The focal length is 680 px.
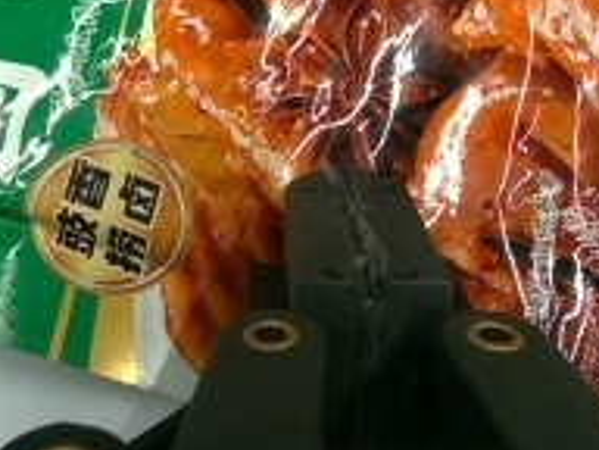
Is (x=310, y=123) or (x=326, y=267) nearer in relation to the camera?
(x=326, y=267)

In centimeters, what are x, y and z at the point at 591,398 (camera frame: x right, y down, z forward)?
(2.6, 1.5, 6.2)

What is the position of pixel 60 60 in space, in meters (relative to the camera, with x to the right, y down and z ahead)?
(-0.040, -0.028, 0.111)

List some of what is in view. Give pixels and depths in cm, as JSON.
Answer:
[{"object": "pouch", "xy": [276, 45], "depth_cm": 11.2}]

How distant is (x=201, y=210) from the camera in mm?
107

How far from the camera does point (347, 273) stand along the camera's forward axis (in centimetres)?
7.4

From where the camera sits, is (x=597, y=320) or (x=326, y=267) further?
(x=597, y=320)

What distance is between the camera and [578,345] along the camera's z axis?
102mm

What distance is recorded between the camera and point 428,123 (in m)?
0.110

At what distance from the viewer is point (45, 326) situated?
103 millimetres

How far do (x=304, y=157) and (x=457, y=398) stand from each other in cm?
5.3

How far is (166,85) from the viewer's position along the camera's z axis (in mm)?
110

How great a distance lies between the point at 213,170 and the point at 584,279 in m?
0.060

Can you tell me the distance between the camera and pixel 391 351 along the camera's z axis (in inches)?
2.95

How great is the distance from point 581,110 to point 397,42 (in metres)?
0.032

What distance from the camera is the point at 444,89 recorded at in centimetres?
11.0
